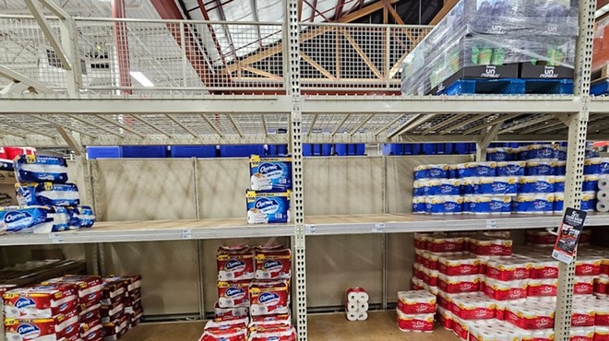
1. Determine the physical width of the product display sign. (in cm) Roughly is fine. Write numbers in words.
Sixteen centimetres
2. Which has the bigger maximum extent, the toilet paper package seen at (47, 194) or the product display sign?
The toilet paper package
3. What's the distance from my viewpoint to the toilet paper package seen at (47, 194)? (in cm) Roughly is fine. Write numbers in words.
Two hundred forty-eight centimetres
